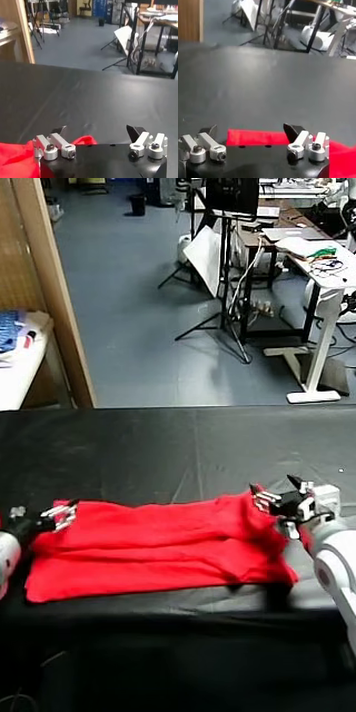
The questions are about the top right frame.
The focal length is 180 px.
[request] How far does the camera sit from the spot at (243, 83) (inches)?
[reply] ~15.1 in
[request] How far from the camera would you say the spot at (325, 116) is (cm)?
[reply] ~36.5 cm
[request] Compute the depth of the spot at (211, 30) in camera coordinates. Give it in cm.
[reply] ~268.3 cm
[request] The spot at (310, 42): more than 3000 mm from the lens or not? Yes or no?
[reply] no
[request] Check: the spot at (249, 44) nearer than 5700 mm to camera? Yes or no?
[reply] yes
